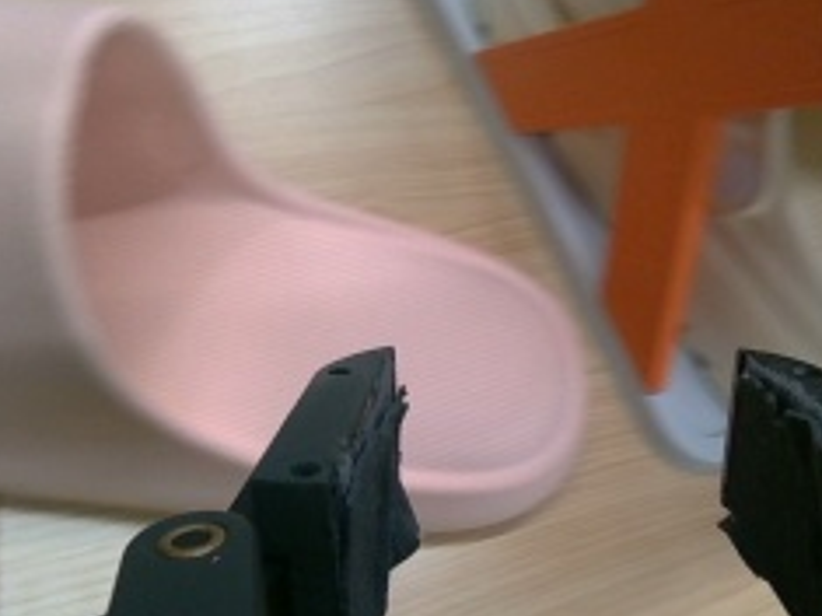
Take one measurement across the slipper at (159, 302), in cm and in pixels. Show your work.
Actual size: about 10.4 cm
Edges: (138, 507), (184, 71)
Apparent size = sqrt((184 - 138)^2 + (507 - 71)^2) = 438 px
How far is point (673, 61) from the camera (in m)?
0.205
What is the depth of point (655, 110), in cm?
21.6
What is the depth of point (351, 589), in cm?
8.0
